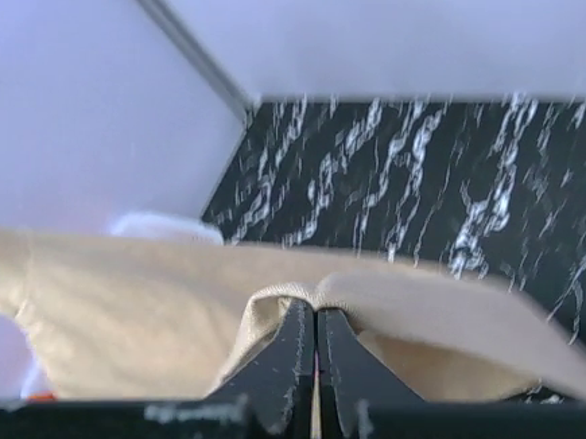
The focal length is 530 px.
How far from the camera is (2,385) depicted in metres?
0.802

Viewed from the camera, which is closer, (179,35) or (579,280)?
(579,280)

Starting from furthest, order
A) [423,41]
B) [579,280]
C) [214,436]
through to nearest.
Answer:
1. [423,41]
2. [579,280]
3. [214,436]

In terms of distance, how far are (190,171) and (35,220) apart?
0.301 metres

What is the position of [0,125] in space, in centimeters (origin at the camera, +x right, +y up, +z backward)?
(-40.4, 12.9, -75.5)

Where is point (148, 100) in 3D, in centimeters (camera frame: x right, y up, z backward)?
(-24.7, 20.4, -93.0)

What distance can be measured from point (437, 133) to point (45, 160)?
1.939 feet

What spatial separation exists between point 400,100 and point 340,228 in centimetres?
24.7

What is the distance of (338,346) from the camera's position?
105 millimetres

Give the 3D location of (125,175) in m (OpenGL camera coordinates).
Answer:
(-0.283, 0.074, -0.918)

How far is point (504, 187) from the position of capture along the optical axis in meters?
0.695

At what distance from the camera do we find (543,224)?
641mm

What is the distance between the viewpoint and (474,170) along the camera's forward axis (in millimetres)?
733

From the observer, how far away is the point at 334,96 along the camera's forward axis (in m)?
0.954

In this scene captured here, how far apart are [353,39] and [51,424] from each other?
2.689ft

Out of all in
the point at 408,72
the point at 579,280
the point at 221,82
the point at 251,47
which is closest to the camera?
the point at 579,280

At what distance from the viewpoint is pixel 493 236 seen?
66.8 centimetres

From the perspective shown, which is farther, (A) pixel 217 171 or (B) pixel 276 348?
(A) pixel 217 171

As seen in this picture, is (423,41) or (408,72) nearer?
(423,41)

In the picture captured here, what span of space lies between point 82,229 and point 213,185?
0.811 ft

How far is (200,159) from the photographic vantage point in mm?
1037

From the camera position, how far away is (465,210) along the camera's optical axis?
2.325 ft

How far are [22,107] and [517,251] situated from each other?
2.312 feet
